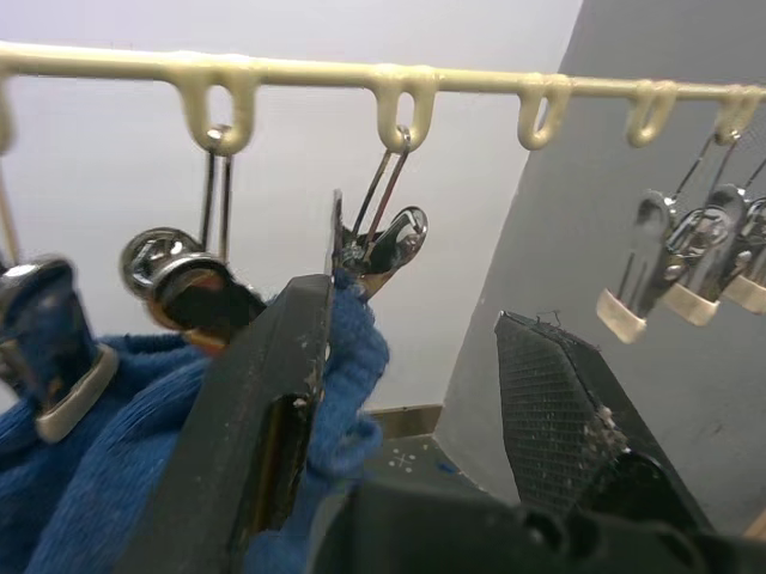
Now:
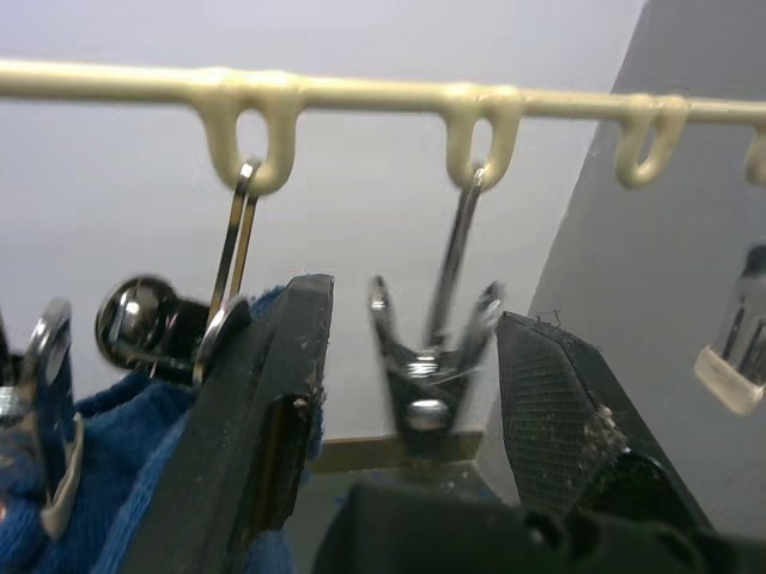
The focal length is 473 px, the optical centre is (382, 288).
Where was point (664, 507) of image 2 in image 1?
on the gripper
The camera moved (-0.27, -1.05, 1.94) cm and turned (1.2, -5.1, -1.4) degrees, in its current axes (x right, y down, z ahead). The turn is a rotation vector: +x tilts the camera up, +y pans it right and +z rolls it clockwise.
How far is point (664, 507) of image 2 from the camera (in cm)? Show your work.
In image 1: it moves with the camera, so can't triangulate
Depth ≈ 6.1 cm
